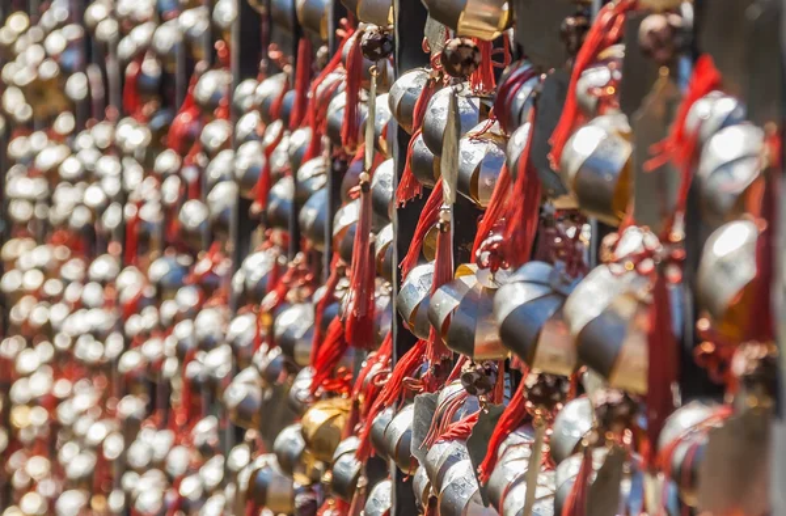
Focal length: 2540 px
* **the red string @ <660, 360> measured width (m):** 0.010
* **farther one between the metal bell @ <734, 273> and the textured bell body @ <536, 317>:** textured bell body
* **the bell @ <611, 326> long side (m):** 0.045
